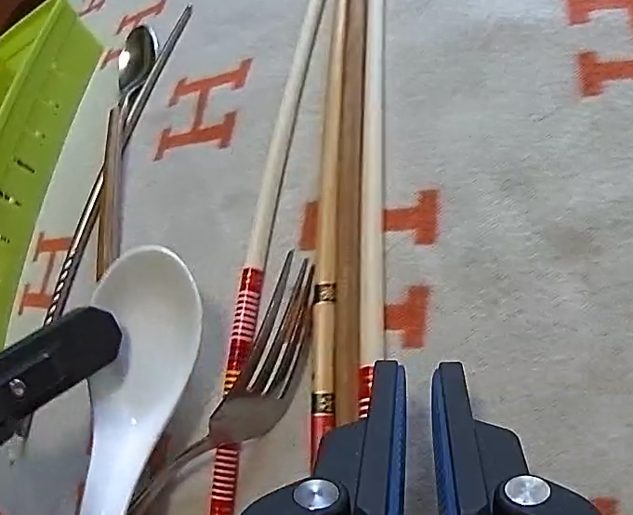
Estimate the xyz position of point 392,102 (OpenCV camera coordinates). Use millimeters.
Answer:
(24, -50, 179)

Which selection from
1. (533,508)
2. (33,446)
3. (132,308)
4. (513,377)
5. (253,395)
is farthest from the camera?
(33,446)

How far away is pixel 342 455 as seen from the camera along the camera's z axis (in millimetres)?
91

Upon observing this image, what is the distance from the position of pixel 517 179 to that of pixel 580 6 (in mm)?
65

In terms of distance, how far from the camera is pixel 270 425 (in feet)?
0.522

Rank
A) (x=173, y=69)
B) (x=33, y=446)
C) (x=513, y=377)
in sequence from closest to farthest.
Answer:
(x=513, y=377), (x=33, y=446), (x=173, y=69)

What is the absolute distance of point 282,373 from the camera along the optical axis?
16.1 cm

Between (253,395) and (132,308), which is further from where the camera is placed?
(132,308)

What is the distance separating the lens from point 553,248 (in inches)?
5.24

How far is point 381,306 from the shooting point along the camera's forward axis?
0.501ft

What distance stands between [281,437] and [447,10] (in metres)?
0.150

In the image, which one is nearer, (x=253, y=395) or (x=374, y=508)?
(x=374, y=508)

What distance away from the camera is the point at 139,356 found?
0.579ft

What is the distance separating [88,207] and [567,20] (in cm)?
21.4

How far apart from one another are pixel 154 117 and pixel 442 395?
0.203m

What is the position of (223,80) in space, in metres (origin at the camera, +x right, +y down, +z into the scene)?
(-0.042, -0.075, 0.237)

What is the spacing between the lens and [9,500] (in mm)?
223

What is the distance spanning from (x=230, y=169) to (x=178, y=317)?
6.4 cm

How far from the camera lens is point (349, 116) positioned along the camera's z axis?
0.595 feet

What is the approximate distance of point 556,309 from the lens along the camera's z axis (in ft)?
0.418

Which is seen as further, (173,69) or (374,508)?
(173,69)

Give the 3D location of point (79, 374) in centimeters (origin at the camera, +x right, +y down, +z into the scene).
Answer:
(-7.3, 3.5, 16.1)
